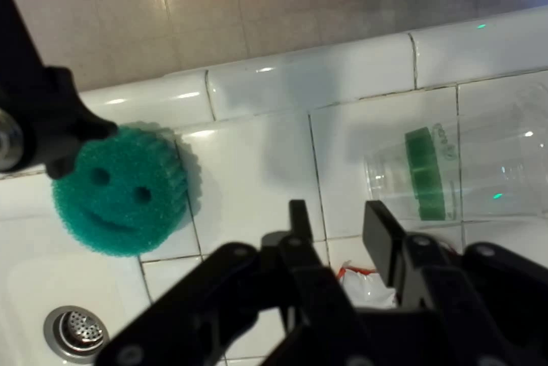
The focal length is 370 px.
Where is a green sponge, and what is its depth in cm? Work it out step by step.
Position in the image: (119, 199)
Edge pixels: (82, 242), (167, 142)
Span in the image = √((167 − 82)² + (242 − 142)²) = 131 px
Actual span ≈ 10.1 cm
Depth = focal length × actual span ÷ span in the image = 370 × 10.1 ÷ 131 = 28.5 cm
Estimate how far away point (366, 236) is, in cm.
17.1
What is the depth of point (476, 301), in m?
0.090
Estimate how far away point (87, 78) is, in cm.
127.7
